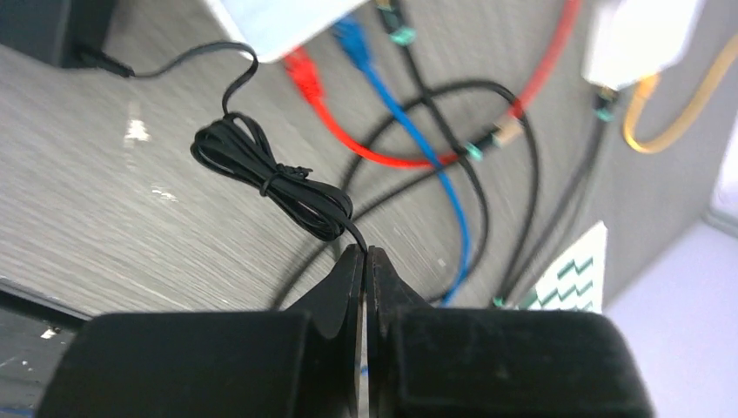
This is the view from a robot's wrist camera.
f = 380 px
Please tell me the depth of pixel 414,218 as seen from the camera.
31.7 cm
Estimate the camera's range to pixel 509,111.
30.5 cm
Work out how far pixel 231,198 is from the camera's viewpoint.
22.5 cm
Compute the norm of the vector from pixel 402,122 to pixel 414,218.
9.5 cm
